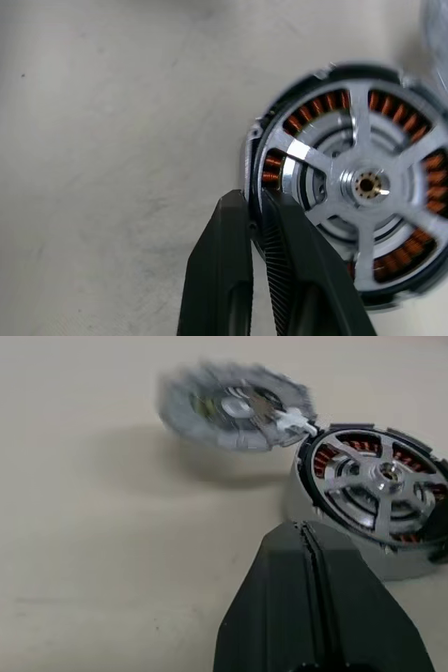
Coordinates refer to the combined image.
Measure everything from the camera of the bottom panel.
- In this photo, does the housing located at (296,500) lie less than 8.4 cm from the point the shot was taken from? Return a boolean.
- False
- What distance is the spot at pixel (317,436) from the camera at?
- It's about 22.6 cm away.
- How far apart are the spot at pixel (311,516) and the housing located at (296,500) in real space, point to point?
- Roughly 1.7 cm.
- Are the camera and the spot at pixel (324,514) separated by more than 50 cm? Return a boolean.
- False
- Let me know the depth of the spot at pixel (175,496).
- The depth is 23.6 cm.
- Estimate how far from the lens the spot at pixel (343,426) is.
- 23.0 cm.
